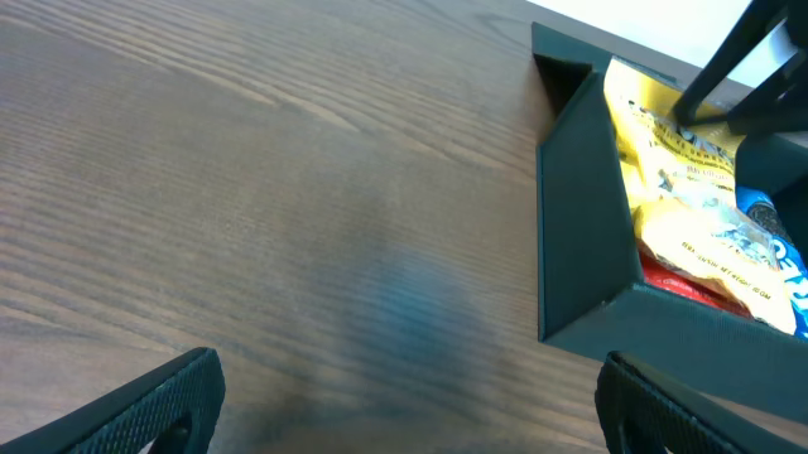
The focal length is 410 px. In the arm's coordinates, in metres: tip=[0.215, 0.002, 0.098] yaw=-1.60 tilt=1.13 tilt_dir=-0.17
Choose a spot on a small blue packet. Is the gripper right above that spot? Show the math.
Small blue packet: pixel (755, 203)
Where the gripper would land: (334, 449)
Gap right in the image: about 0.296 m
Gap up in the image: about 0.174 m
Image right, in the arm's axes = (cos(yaw), sin(yaw)) = (cos(-1.60), sin(-1.60)) = (-0.029, -1.000)
Image up, in the arm's axes = (-sin(yaw), cos(yaw)) = (1.000, -0.029)
Move = gap right * image right + gap up * image up = 0.296 * (-0.029, -1.000) + 0.174 * (1.000, -0.029) = (0.165, -0.301) m
Target = tip + move = (0.215, 0.002) + (0.165, -0.301) = (0.380, -0.299) m
Length of the move = sqrt(0.165^2 + (-0.301)^2) = 0.343 m
Lined up (within 0.02 m)? 0.343 >= 0.02, so no
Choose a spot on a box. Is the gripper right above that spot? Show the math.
Box: pixel (604, 313)
Where the gripper would land: (334, 449)
Gap right in the image: about 0.118 m
Gap up in the image: about 0.058 m
Image right, in the arm's axes = (cos(yaw), sin(yaw)) = (cos(-1.60), sin(-1.60)) = (-0.029, -1.000)
Image up, in the arm's axes = (-sin(yaw), cos(yaw)) = (1.000, -0.029)
Move = gap right * image right + gap up * image up = 0.118 * (-0.029, -1.000) + 0.058 * (1.000, -0.029) = (0.055, -0.120) m
Target = tip + move = (0.215, 0.002) + (0.055, -0.120) = (0.270, -0.118) m
Length of the move = sqrt(0.055^2 + (-0.120)^2) = 0.132 m
Lined up (within 0.02 m)? 0.132 >= 0.02, so no
